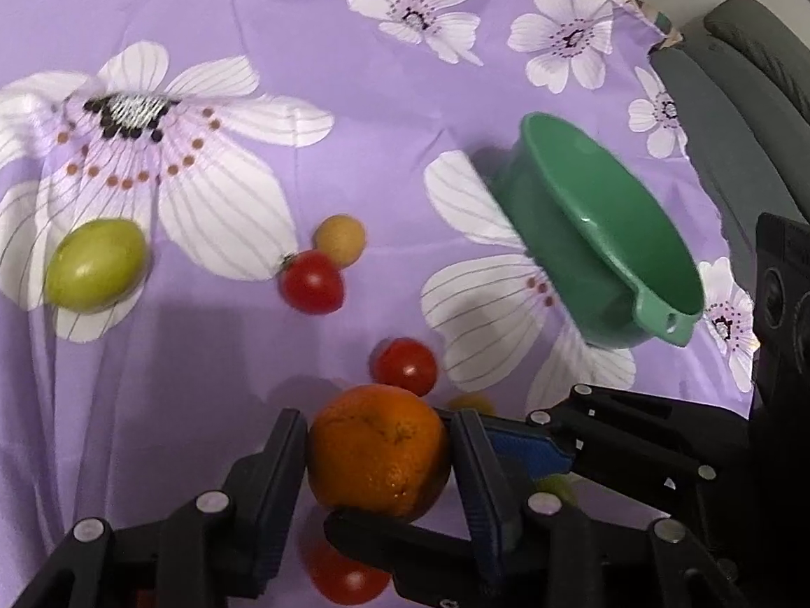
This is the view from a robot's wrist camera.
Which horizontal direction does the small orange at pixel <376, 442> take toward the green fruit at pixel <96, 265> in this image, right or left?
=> left
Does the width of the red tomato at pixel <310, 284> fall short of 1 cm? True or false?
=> false
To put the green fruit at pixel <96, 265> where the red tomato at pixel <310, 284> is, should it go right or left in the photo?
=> right
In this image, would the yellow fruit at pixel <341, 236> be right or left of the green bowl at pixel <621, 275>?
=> left
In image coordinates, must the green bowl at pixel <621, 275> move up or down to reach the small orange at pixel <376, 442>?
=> down
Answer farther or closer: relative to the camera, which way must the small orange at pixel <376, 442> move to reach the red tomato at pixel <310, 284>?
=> farther
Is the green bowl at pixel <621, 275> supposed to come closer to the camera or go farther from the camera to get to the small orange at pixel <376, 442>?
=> closer
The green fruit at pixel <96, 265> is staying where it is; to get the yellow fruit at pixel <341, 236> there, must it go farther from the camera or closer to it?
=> closer
